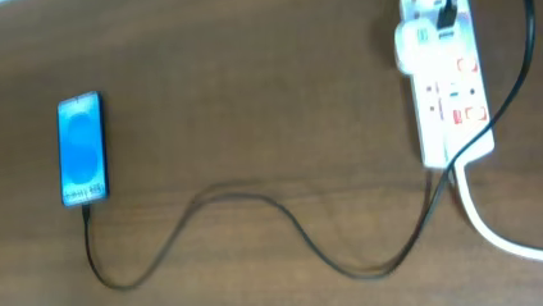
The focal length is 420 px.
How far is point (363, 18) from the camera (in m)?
0.51
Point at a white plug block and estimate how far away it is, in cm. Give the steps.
Location: (436, 53)
Opposite edges: (411, 78), (479, 66)
Apparent size = √((479 - 411)² + (78 - 66)²) = 69 px
Physical size ≈ 6.9 cm
Depth = focal length · physical size / apparent size = 420 · 6.9 / 69 = 42.0 cm
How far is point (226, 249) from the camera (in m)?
0.51
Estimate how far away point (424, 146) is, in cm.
44.0
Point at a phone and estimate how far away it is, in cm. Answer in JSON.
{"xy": [82, 150], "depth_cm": 59.5}
